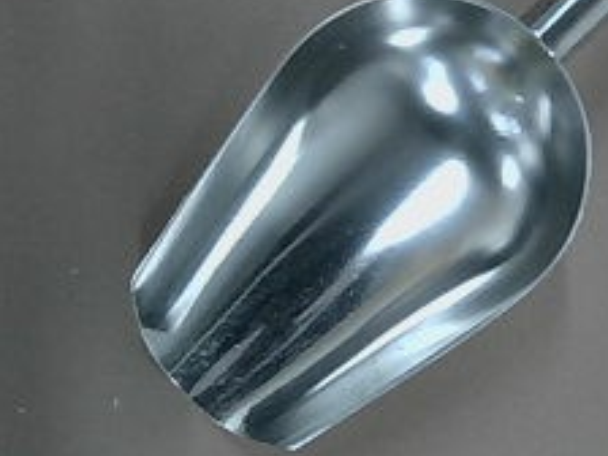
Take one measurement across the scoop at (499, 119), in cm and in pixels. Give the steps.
Real span ≈ 8.7 cm
Edges: (358, 4), (587, 191)
Span in the image = √((587 - 358)² + (191 - 4)²) = 296 px
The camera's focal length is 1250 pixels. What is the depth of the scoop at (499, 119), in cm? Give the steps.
Distance from the camera = focal length · real span / span in the image = 1250 · 8.7 / 296 = 36.7 cm
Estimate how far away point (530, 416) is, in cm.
39.4
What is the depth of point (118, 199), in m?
0.388
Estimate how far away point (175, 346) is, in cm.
37.7
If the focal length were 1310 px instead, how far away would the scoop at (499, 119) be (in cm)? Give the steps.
Distance from the camera = focal length · real span / span in the image = 1310 · 8.7 / 296 = 38.5 cm
